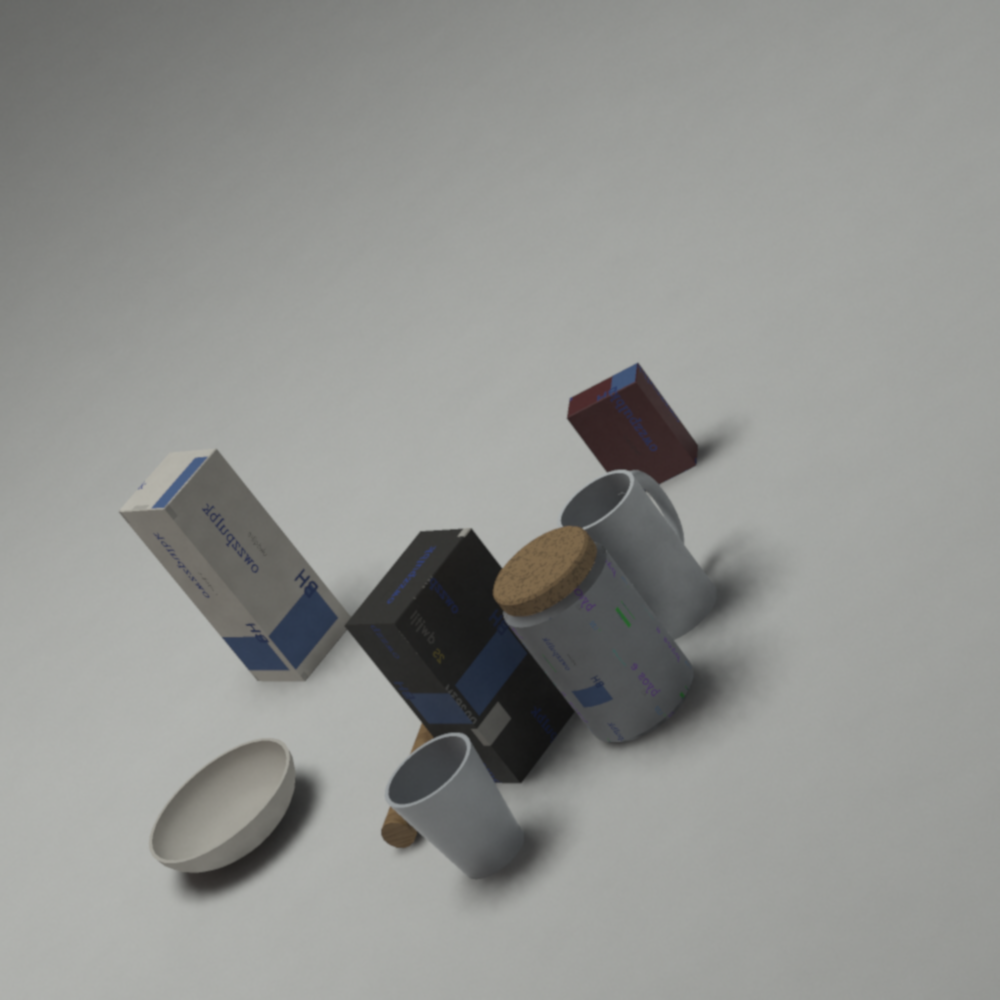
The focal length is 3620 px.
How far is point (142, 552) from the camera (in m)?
3.314
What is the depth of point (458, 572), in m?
2.549
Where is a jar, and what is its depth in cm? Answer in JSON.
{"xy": [593, 634], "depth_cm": 248.3}
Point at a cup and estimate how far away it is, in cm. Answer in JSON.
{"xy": [456, 805], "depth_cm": 246.8}
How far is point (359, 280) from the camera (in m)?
3.521
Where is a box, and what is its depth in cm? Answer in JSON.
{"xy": [236, 565], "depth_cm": 287.1}
